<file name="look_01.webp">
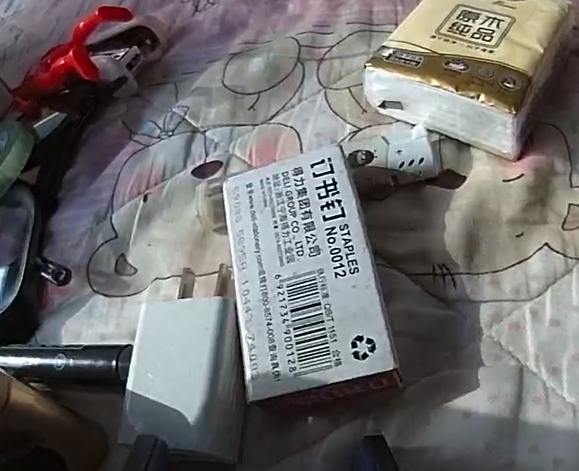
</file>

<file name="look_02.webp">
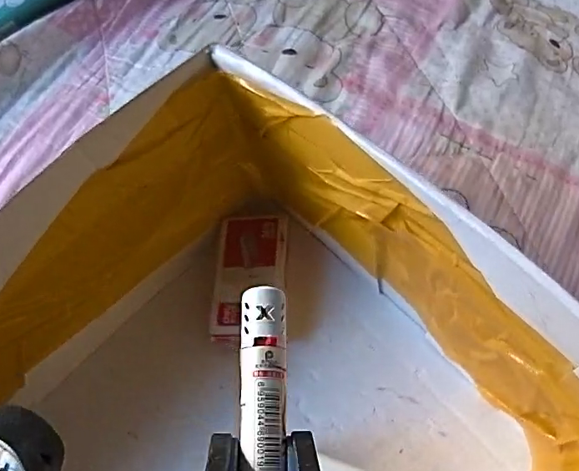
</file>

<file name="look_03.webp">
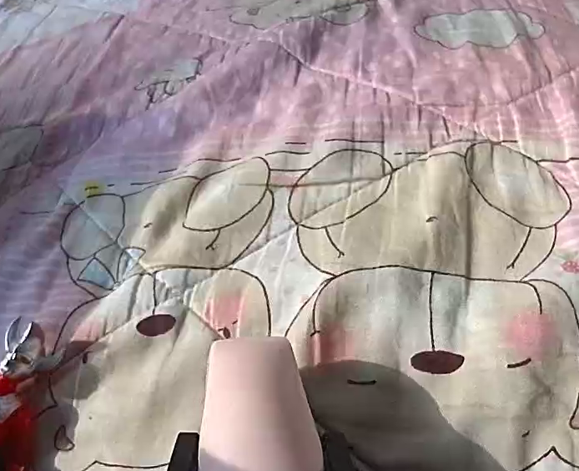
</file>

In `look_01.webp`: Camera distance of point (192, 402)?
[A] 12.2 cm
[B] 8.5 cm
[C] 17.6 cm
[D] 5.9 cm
A
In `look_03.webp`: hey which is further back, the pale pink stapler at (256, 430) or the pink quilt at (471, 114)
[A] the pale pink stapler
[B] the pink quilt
B
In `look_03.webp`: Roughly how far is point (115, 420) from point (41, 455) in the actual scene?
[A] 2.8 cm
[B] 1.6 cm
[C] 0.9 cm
A
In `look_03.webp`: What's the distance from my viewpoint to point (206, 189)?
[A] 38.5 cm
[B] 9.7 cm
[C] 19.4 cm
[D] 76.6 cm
C
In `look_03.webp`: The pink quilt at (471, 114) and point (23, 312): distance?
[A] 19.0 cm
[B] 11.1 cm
A
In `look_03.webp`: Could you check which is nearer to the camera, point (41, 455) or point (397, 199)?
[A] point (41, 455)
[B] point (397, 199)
A
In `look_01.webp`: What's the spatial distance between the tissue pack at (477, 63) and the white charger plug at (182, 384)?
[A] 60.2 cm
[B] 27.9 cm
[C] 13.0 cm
C
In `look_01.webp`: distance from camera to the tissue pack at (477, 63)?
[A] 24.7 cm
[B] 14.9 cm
B
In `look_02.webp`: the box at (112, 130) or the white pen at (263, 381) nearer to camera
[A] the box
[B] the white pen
B
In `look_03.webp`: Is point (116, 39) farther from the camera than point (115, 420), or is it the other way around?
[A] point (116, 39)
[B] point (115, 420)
A
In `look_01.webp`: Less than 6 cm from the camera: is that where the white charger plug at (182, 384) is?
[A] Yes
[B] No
B
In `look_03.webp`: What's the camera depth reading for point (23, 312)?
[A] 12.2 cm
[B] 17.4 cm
B
